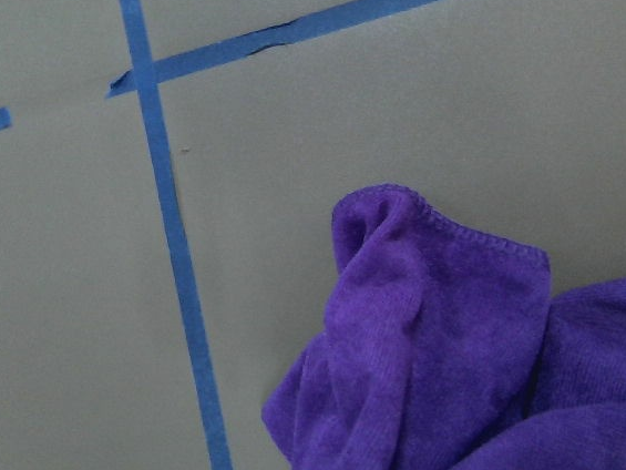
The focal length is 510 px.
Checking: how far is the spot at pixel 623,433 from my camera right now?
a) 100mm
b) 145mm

b

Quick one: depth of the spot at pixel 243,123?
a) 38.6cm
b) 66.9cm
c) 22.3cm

c

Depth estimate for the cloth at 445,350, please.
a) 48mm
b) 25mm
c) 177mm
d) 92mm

c

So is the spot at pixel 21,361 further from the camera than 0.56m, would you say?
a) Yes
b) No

b

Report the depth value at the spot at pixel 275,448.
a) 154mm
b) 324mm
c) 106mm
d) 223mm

d

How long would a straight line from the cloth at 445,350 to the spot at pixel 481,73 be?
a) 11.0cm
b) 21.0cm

a

